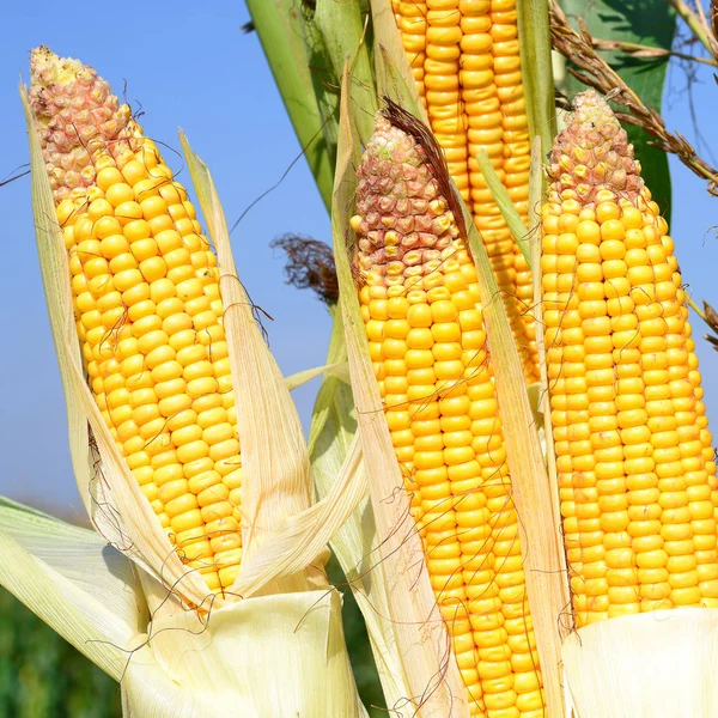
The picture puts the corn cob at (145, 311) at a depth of 42.2 cm.
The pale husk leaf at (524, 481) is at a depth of 42.3 cm.
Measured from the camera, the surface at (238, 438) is 42.3 cm away.
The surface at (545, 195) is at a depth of 42.5 cm.
